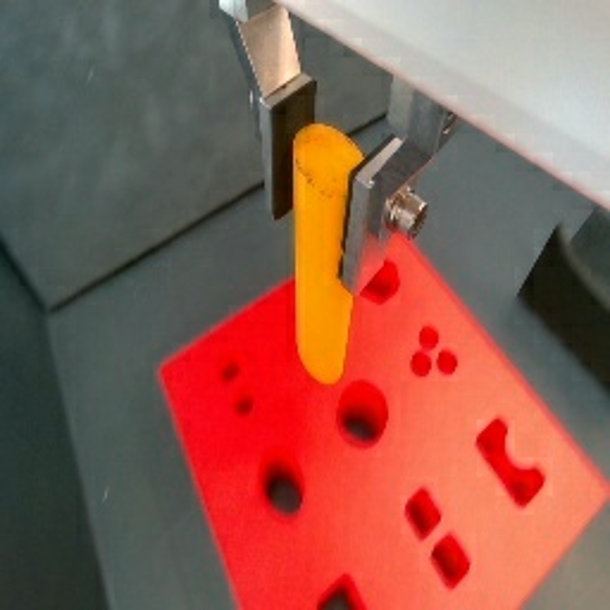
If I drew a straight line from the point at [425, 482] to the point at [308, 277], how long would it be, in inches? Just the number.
6.1
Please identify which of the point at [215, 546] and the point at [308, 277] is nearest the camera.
point at [308, 277]
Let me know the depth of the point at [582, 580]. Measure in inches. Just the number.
10.3
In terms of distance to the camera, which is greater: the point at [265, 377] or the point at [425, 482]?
point at [265, 377]
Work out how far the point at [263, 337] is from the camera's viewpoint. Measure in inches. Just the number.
11.8
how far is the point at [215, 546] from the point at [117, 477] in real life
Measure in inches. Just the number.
3.7
